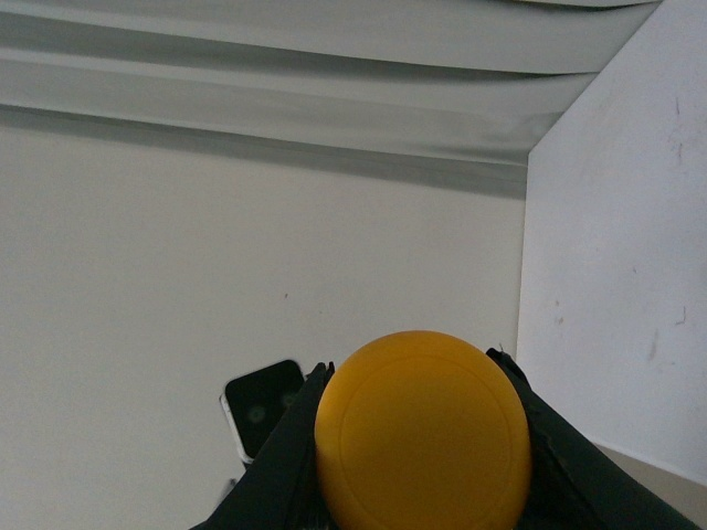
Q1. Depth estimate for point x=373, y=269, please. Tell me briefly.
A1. It's about 830 millimetres away.

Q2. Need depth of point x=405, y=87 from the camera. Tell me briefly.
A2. Around 635 millimetres.

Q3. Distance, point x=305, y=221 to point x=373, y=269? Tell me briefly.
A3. Best guess: 160 millimetres.

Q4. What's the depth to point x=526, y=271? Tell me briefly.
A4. The camera is 805 millimetres from point x=526, y=271.

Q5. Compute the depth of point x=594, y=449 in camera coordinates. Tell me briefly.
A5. 70 millimetres, roughly.

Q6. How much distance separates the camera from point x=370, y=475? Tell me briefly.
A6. About 68 millimetres.

